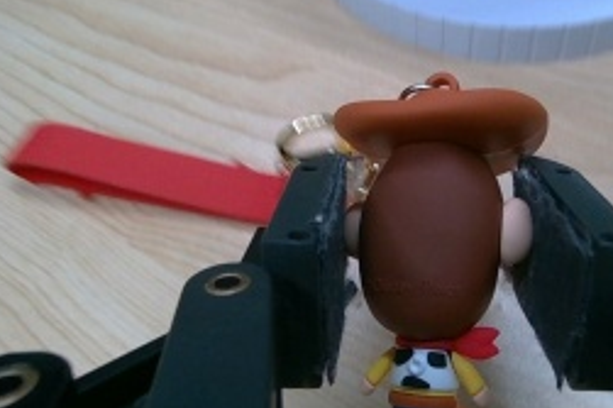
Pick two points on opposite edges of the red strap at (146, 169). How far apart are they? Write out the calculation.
Actual size ~ 1.7 cm
Edges: (140, 201), (152, 146)
Apparent size = sqrt((152 - 140)**2 + (201 - 146)**2) = 56 px
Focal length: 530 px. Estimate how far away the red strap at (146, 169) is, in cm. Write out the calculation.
Distance from the camera = focal length * actual size / apparent size = 530 * 1.7 / 56 = 16.1 cm
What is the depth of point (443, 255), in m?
0.075
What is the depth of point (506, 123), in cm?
7.9
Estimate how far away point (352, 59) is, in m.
0.193
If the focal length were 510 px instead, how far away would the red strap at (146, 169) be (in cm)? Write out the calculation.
Distance from the camera = focal length * actual size / apparent size = 510 * 1.7 / 56 = 15.5 cm
